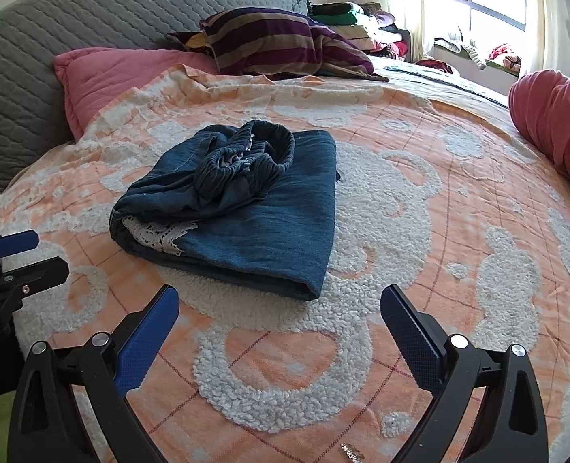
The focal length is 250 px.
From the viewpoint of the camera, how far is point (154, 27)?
0.57m

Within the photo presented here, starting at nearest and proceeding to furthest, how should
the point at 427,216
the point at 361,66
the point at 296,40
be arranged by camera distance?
the point at 427,216, the point at 296,40, the point at 361,66

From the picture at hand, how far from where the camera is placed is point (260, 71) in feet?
1.97

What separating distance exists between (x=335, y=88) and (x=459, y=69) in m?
2.35

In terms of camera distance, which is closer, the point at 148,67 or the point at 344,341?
the point at 344,341

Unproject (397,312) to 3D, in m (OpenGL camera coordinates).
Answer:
(0.048, -0.035, -0.095)

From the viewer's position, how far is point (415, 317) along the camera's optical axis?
8.3 centimetres

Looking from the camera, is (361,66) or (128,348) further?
(361,66)

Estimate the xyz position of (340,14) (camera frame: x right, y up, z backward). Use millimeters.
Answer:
(413, 1536, -1240)

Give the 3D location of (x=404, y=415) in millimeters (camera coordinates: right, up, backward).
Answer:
(71, -108, -104)

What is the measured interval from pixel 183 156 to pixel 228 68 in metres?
0.51

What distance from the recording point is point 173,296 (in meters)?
0.10

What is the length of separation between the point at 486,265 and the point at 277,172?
8.81 inches

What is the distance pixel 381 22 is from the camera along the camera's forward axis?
1.41m

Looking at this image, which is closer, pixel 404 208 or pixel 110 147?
pixel 404 208

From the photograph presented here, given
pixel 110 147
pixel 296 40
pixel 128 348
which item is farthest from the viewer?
pixel 296 40

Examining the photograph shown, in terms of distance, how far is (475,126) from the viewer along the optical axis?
42.1 centimetres

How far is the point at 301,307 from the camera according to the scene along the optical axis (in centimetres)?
16.4

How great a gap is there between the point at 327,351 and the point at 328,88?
0.55 m

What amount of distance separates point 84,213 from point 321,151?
1.036ft

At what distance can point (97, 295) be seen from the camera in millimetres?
165

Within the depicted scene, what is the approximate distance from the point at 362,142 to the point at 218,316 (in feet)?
1.03

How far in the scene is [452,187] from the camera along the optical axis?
272mm
